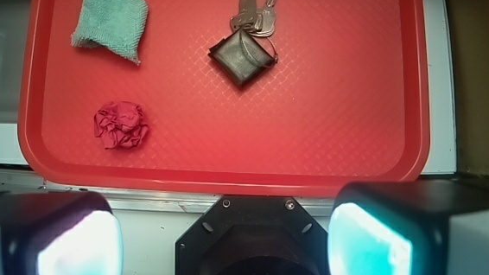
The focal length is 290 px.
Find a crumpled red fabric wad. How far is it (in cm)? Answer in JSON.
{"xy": [122, 124], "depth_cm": 25.8}
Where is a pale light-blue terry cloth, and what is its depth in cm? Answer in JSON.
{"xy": [109, 9], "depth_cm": 29.9}
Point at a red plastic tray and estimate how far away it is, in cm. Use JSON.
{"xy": [340, 156], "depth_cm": 28.6}
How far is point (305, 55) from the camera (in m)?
0.30
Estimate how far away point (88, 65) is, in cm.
30.2
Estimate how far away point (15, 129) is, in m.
0.30
